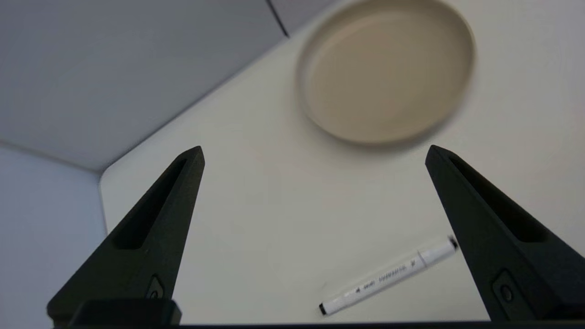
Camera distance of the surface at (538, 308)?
~64 mm
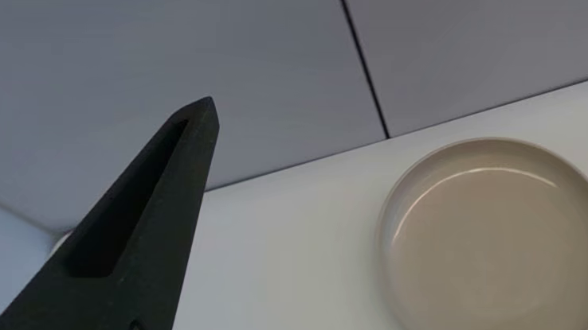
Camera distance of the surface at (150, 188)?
~98 mm
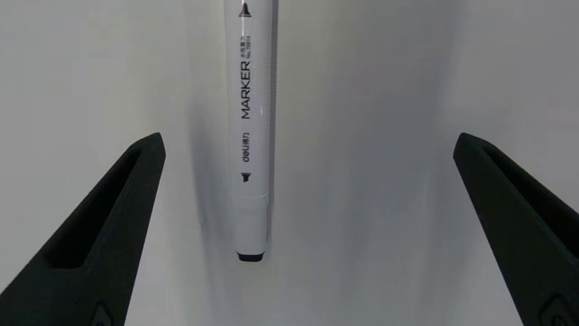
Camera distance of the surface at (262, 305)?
~207 mm
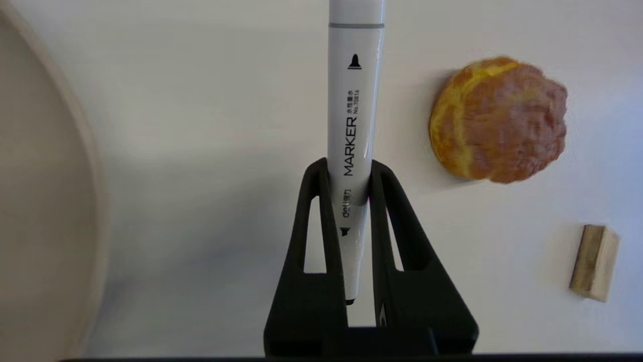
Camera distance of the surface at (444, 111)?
~190 mm
